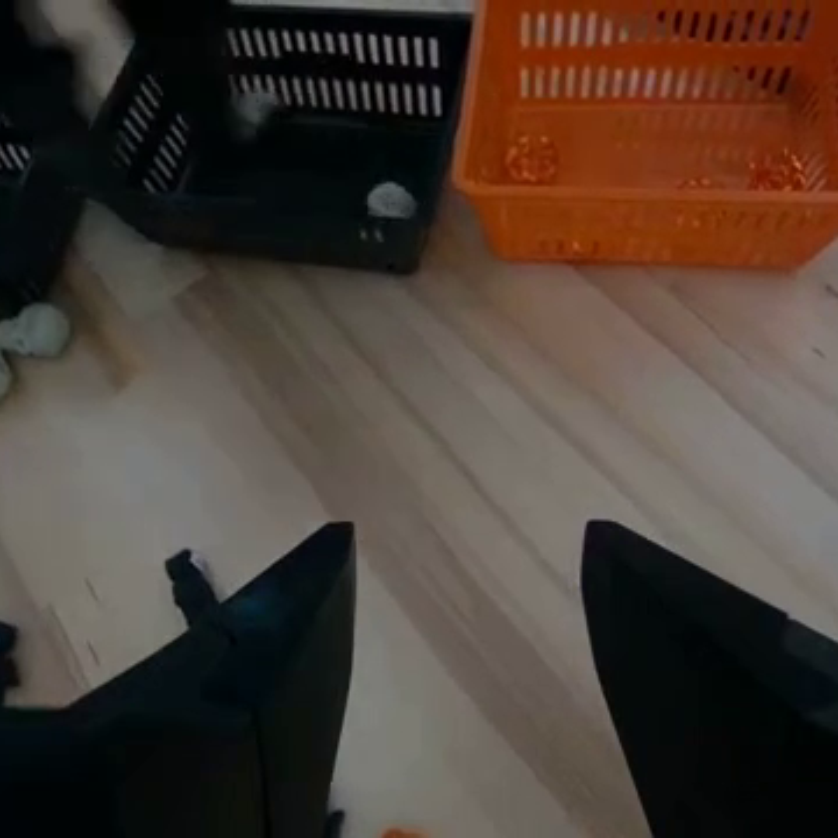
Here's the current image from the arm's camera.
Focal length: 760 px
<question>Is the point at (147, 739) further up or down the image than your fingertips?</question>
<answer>down</answer>
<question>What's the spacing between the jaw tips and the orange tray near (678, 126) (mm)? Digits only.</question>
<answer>305</answer>
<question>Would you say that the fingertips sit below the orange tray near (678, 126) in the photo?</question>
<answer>yes</answer>
